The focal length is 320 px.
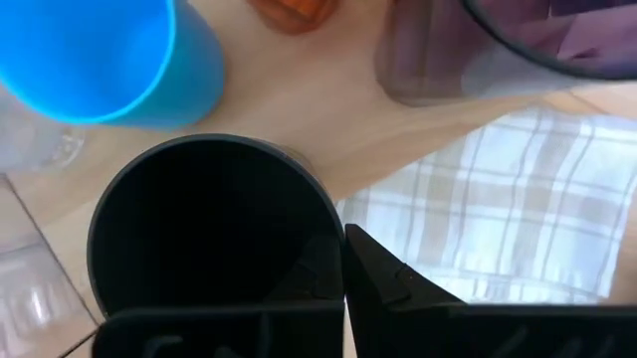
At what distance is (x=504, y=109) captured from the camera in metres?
0.230

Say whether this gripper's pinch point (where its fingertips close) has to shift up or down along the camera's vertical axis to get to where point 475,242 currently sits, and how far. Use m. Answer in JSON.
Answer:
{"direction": "down", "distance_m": 0.031}

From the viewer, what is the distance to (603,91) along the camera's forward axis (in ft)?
0.818

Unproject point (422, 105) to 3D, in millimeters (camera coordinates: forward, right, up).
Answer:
(228, 75, 54)

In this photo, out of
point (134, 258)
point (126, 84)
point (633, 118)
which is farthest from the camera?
point (633, 118)

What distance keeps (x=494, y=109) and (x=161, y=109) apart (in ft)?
0.712

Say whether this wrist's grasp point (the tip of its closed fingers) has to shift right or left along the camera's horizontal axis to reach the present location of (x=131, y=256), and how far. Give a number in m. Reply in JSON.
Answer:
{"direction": "left", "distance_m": 0.073}

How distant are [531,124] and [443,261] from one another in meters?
0.126

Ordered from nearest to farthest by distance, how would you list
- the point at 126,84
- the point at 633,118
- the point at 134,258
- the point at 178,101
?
the point at 134,258
the point at 178,101
the point at 126,84
the point at 633,118

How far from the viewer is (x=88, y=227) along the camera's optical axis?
0.802 feet

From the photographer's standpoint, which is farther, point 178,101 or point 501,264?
point 501,264

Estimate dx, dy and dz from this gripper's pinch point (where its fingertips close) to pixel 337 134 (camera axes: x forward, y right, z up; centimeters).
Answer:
(12.7, 0.5, 5.3)

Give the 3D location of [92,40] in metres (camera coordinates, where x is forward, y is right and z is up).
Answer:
(0.194, -0.135, 0.086)

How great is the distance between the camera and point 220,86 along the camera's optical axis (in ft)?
0.722

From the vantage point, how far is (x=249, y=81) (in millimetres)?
232

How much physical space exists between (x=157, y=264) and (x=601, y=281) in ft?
1.085

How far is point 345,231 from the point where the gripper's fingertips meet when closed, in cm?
1.0

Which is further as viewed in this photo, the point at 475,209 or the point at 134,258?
the point at 475,209

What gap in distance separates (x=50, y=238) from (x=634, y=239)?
46.9 centimetres

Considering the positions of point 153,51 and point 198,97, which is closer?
point 198,97

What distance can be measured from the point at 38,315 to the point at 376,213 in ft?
1.062

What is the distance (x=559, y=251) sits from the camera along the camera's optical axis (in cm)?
26.2

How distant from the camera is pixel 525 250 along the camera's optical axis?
0.263 m

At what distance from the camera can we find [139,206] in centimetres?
11.0

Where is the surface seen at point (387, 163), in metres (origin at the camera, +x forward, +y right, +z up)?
(0.237, 0.052, 0.013)

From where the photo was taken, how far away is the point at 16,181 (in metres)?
0.243

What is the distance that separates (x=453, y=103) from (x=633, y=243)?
0.201 metres
